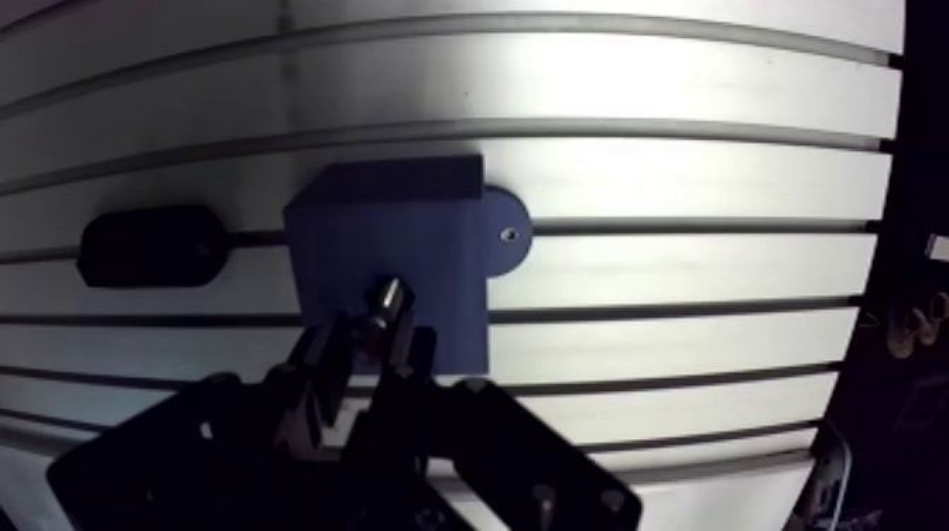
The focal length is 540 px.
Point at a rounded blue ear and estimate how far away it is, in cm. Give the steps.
Pixel: (509, 229)
Edge pixels: (506, 191), (510, 270)
Size in pixels = sqrt((510 - 506)^2 + (270 - 191)^2) = 79 px
Physical size ≈ 3.9 cm
Distance = focal length * physical size / size in pixels = 540 * 3.9 / 79 = 26.7 cm
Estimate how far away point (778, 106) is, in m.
0.231
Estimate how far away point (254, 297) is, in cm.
28.8
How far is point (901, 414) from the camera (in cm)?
155.4
